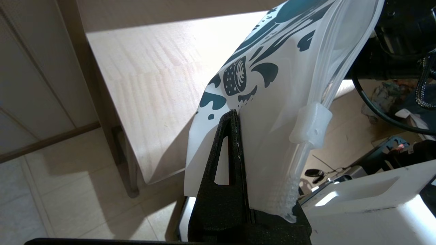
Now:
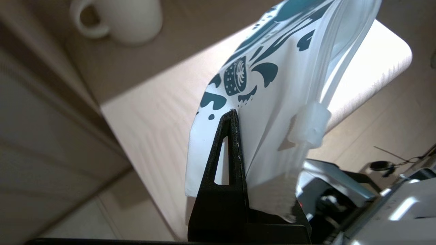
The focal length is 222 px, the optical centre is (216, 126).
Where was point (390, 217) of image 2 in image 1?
[315, 204]
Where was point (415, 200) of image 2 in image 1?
[336, 194]
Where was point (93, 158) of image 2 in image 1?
[35, 107]
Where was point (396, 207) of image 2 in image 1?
[321, 198]
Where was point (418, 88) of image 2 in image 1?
[349, 126]
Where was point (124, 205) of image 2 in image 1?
[55, 172]
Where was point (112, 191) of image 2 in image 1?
[43, 154]
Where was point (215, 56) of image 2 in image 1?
[211, 25]
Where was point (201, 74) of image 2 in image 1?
[194, 37]
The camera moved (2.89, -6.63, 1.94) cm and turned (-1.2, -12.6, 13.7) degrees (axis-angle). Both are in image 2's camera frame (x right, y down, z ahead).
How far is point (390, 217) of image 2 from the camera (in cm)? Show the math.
In image 1: (315, 204)
Lens distortion: small
Without the rotation = (315, 204) rotated by (1.2, 12.6, -13.7) degrees = (398, 174)
Parallax in y = 174 − 217 = -43 px
Pixels from centre = 174 − 126 = 48 px
Depth = (focal length × move down − pixels from centre × move ahead) ÷ parallax = (222 × (-6.63) − 48 × 1.94) ÷ (-43) = (-1471.86 − 93.12) ÷ (-43) = -1564.98 ÷ (-43) = 36.4 cm
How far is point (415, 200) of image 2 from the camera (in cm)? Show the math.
In image 1: (336, 194)
Lens distortion: small
Without the rotation = (336, 194) rotated by (1.2, 12.6, -13.7) degrees = (423, 158)
Parallax in y = 158 − 200 = -42 px
Pixels from centre = 158 − 126 = 32 px
Depth = (focal length × move down − pixels from centre × move ahead) ÷ parallax = (222 × (-6.63) − 32 × 1.94) ÷ (-42) = (-1471.86 − 62.08) ÷ (-42) = -1533.94 ÷ (-42) = 36.5 cm
